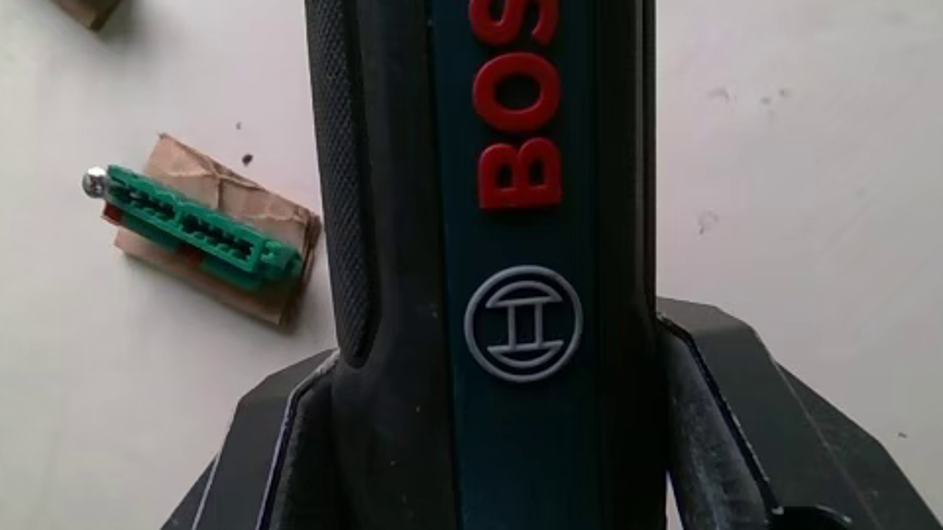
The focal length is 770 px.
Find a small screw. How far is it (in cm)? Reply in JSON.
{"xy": [95, 179], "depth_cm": 16.7}
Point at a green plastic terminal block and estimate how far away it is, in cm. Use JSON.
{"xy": [156, 212], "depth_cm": 16.4}
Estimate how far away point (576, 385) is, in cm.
7.3
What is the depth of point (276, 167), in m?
0.169
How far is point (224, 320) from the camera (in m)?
0.171
